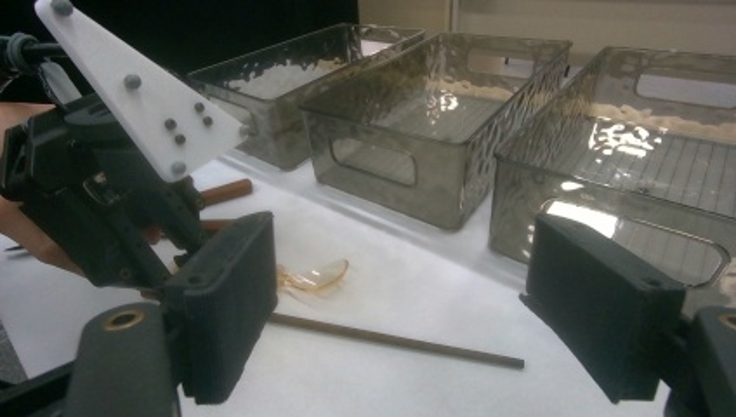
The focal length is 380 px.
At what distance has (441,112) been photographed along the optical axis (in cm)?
46.3

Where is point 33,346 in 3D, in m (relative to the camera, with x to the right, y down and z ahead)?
(-0.214, 0.088, 0.240)

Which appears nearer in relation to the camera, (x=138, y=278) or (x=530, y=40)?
(x=138, y=278)

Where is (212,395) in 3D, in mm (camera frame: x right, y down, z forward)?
(-28, 34, 68)

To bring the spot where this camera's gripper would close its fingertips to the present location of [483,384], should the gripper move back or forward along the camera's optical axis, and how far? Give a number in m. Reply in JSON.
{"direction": "forward", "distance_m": 0.083}

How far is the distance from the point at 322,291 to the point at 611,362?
200 mm

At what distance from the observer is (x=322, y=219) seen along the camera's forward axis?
318 millimetres

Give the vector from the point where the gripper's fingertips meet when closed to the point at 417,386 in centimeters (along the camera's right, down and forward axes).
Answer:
(1.7, 8.7, 8.5)

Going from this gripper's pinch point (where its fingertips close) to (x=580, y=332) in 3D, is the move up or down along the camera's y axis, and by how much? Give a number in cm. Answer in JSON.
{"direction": "down", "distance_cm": 2.1}

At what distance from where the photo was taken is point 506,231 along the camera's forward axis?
254 mm

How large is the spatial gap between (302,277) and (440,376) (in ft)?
0.378

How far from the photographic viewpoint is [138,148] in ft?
0.557

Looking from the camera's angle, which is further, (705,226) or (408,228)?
(408,228)

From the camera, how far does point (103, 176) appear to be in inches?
7.21

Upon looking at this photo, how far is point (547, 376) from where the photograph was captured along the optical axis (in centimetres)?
19.6

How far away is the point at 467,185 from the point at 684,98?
0.261 m

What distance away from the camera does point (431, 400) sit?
19.2 centimetres

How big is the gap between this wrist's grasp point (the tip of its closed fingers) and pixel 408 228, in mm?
189

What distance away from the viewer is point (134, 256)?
0.629 feet

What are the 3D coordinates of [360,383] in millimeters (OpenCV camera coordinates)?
(-4, 94, 202)

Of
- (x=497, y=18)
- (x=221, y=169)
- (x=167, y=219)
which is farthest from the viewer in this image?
(x=497, y=18)

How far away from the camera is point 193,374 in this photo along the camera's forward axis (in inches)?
2.61

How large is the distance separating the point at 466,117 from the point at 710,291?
302 millimetres

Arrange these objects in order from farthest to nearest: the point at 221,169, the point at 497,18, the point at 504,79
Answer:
1. the point at 497,18
2. the point at 504,79
3. the point at 221,169

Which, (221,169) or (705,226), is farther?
(221,169)

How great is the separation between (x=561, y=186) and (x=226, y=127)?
18.3 centimetres

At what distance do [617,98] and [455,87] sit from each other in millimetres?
186
